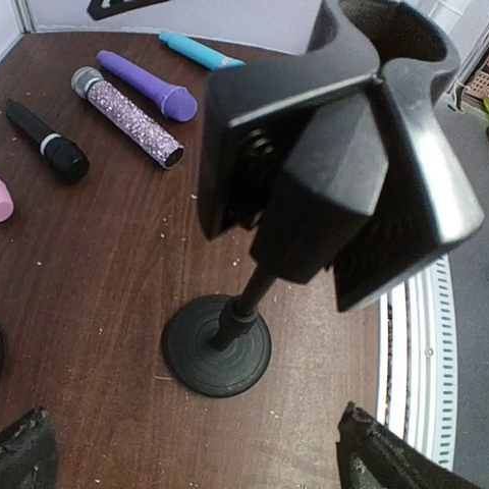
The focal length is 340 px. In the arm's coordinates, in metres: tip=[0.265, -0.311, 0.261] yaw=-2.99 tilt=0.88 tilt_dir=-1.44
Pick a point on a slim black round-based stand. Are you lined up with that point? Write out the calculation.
Slim black round-based stand: pixel (236, 354)
Going straight down, the gripper lands at: (190, 418)
Offset right in the picture ~ 0.046 m
Offset up in the picture ~ 0.066 m
Picture right, in the arm's axes = (cos(yaw), sin(yaw)) = (cos(-2.99), sin(-2.99)) = (-0.989, -0.151)
Picture up, in the arm's axes = (-sin(yaw), cos(yaw)) = (0.151, -0.989)
Move = offset right * picture right + offset up * picture up = 0.046 * (-0.989, -0.151) + 0.066 * (0.151, -0.989) = (-0.036, -0.072) m
Target = tip + move = (0.265, -0.311) + (-0.036, -0.072) = (0.229, -0.383) m
Length of the move = sqrt((-0.036)**2 + (-0.072)**2) = 0.080 m
Lined up (within 0.02 m)? 0.080 >= 0.02, so no
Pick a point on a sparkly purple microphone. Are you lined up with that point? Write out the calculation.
Sparkly purple microphone: pixel (122, 112)
Going straight down, the gripper lands at: (190, 418)
Offset right in the picture ~ -0.100 m
Offset up in the picture ~ 0.380 m
Picture right, in the arm's axes = (cos(yaw), sin(yaw)) = (cos(-2.99), sin(-2.99)) = (-0.989, -0.151)
Picture up, in the arm's axes = (-sin(yaw), cos(yaw)) = (0.151, -0.989)
Move = offset right * picture right + offset up * picture up = -0.100 * (-0.989, -0.151) + 0.380 * (0.151, -0.989) = (0.156, -0.361) m
Target = tip + move = (0.265, -0.311) + (0.156, -0.361) = (0.421, -0.672) m
Length of the move = sqrt(0.156**2 + (-0.361)**2) = 0.393 m
Lined up (within 0.02 m)? 0.393 >= 0.02, so no
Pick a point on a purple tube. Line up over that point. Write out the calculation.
Purple tube: pixel (172, 99)
Going straight down, the gripper lands at: (190, 418)
Offset right in the picture ~ -0.030 m
Offset up in the picture ~ 0.398 m
Picture right, in the arm's axes = (cos(yaw), sin(yaw)) = (cos(-2.99), sin(-2.99)) = (-0.989, -0.151)
Picture up, in the arm's axes = (-sin(yaw), cos(yaw)) = (0.151, -0.989)
Move = offset right * picture right + offset up * picture up = -0.030 * (-0.989, -0.151) + 0.398 * (0.151, -0.989) = (0.090, -0.389) m
Target = tip + move = (0.265, -0.311) + (0.090, -0.389) = (0.355, -0.700) m
Length of the move = sqrt(0.090**2 + (-0.389)**2) = 0.399 m
Lined up to begin with (within 0.02 m)? 0.399 >= 0.02, so no
